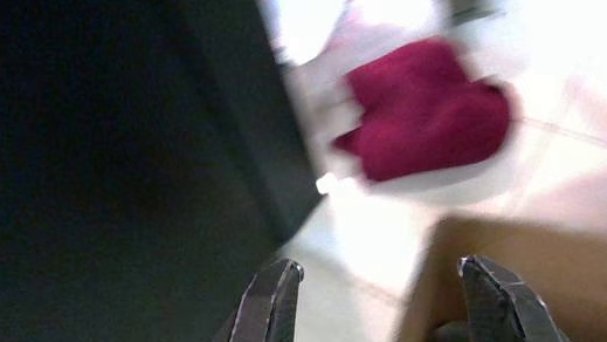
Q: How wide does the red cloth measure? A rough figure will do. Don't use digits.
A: three hundred nine millimetres
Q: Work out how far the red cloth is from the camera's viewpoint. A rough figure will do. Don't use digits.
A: eight hundred ninety-one millimetres
